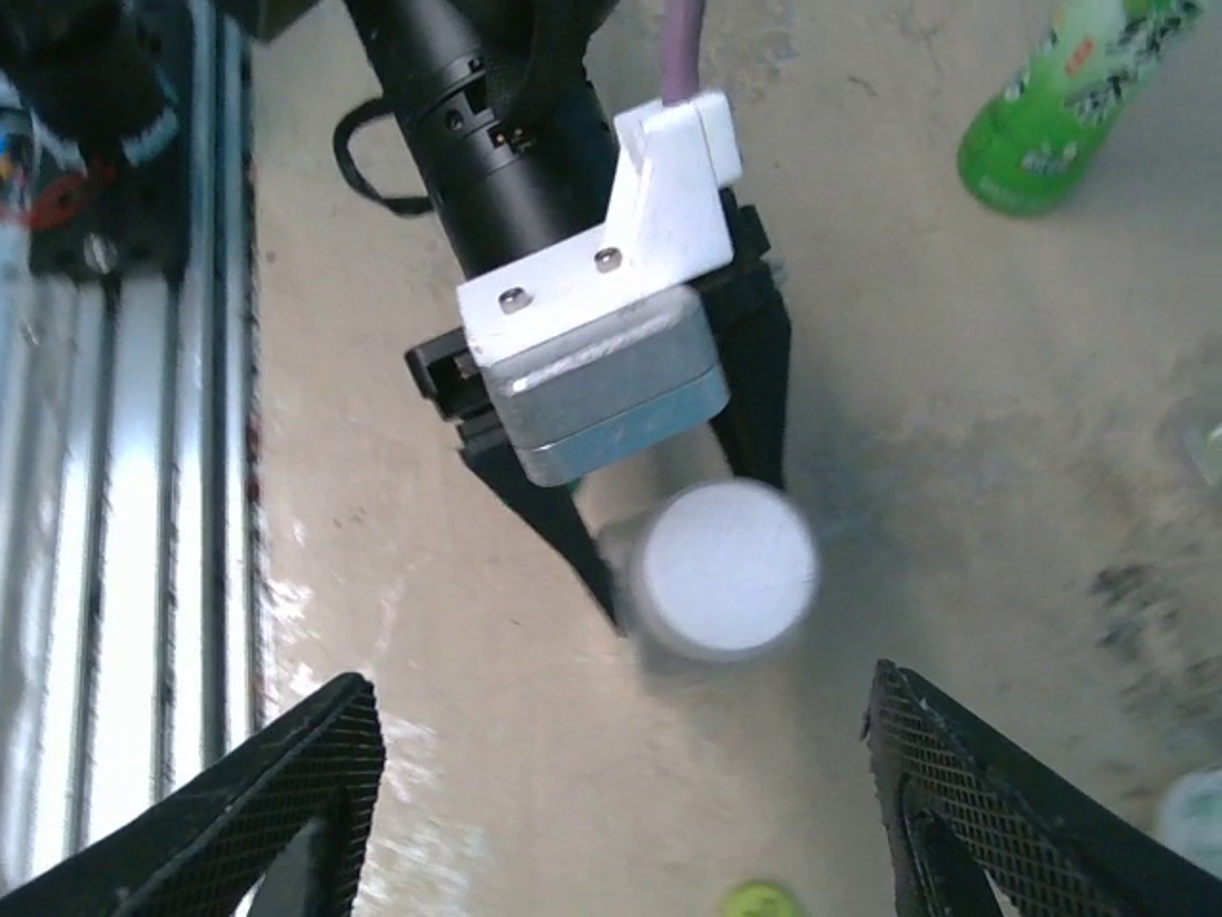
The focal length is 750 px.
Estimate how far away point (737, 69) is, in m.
0.468
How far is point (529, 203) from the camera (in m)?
0.197
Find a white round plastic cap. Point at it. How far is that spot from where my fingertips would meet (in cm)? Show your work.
Where the fingertips would meet: at (622, 709), depth ≈ 9.6 cm
White round plastic cap: at (722, 581), depth ≈ 16.2 cm
Ahead = object depth - fingertip depth = 16.2 - 9.6 = 6.6 cm
Right of the fingertips ≈ 2.3 cm
Down from the fingertips ≈ -0.5 cm
Total distance = √(ahead² + right² + down²) = √(6.6² + 2.3² + (-0.5)²) = 7.0 cm
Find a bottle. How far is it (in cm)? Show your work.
Position in the image: (1028, 148)
Edges: (1032, 57), (1116, 119)
Size in pixels = √((1116 - 1032)² + (119 - 57)²) = 104 px
Physical size ≈ 5.3 cm
Depth = focal length × physical size / size in pixels = 750 × 5.3 / 104 = 38.2 cm
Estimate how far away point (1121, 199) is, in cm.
45.4
